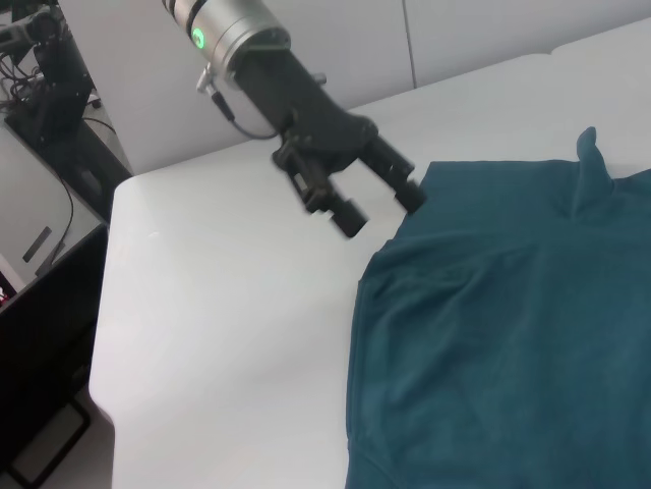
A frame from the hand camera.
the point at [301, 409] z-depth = 41.5 cm.
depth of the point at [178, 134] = 81.1 cm.
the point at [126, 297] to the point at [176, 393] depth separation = 12.3 cm.
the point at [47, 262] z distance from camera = 180.2 cm.
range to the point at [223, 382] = 45.4 cm.
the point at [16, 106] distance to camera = 158.0 cm.
